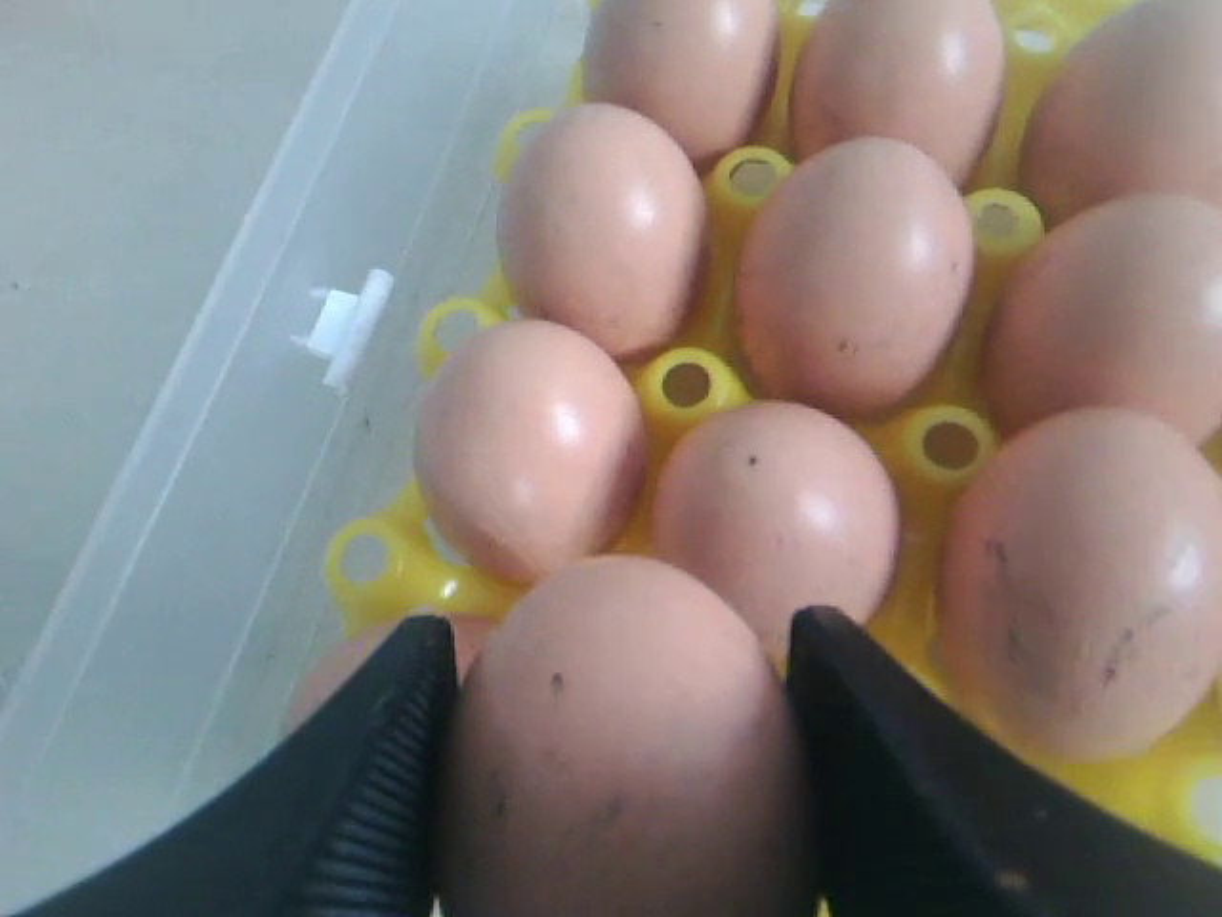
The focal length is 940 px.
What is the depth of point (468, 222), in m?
0.251
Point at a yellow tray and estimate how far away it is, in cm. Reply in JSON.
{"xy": [930, 447], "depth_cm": 16.6}
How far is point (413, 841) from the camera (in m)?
0.097
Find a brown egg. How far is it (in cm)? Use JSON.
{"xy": [1079, 606], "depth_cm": 13.4}
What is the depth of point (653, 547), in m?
0.160
